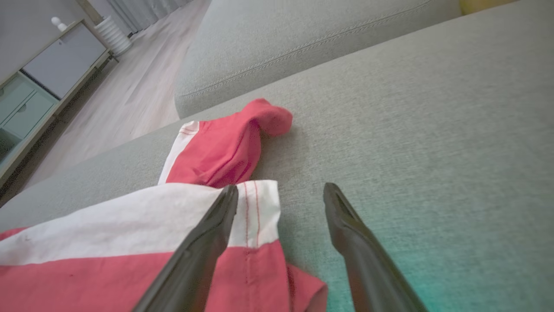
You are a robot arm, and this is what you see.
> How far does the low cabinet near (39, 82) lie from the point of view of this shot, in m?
about 1.575 meters
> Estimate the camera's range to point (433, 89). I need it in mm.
about 157 millimeters
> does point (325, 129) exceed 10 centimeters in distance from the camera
yes
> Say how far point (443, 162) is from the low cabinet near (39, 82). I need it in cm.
about 255.1 centimeters
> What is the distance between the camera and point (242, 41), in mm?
about 396 millimeters
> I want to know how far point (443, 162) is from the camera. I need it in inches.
about 4.8 inches
